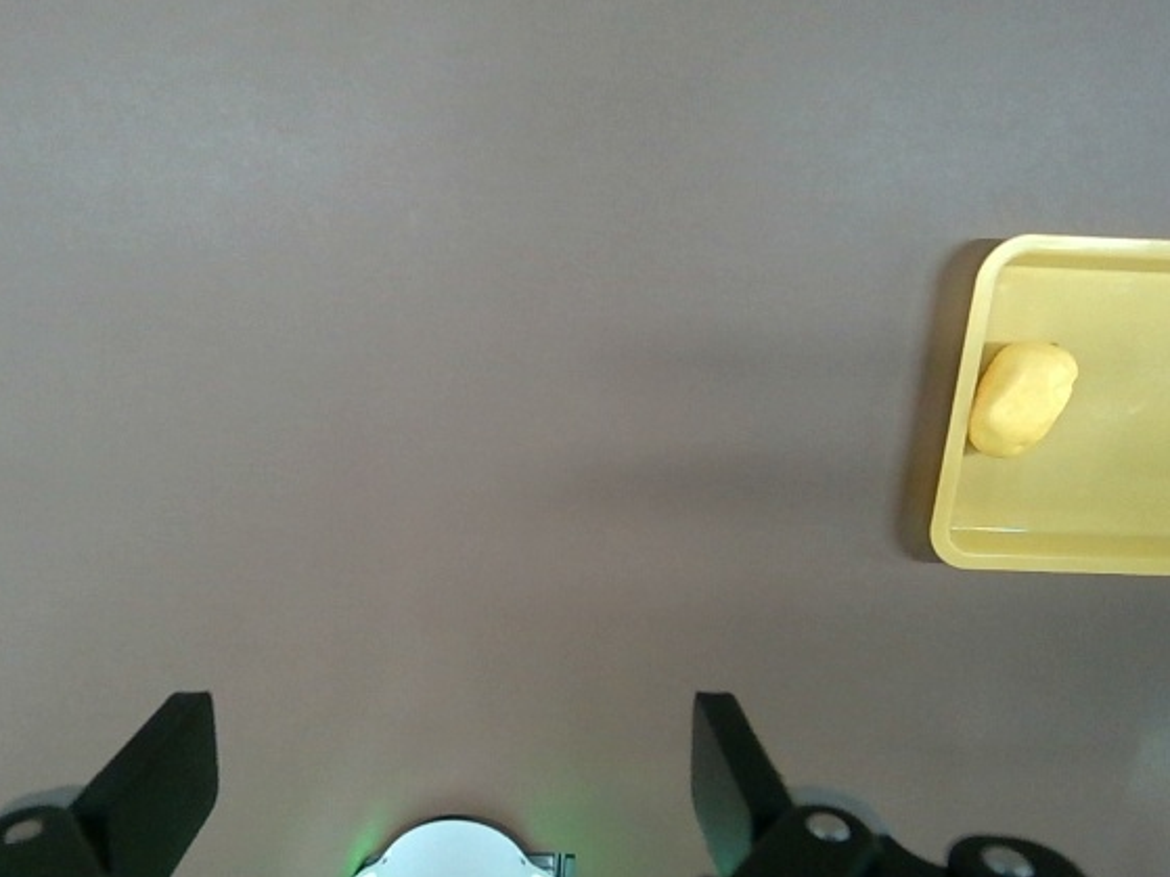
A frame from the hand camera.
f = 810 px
Please estimate the real-world length of the potato seen at (1024, 394), taking its longest visible dimension. No need to be exact.
=> ~0.09 m.
How far apart are the tray seen at (1078, 503) and the potato seen at (1024, 394) in real space, point to point? No need to be exact.
=> ~0.13 m.
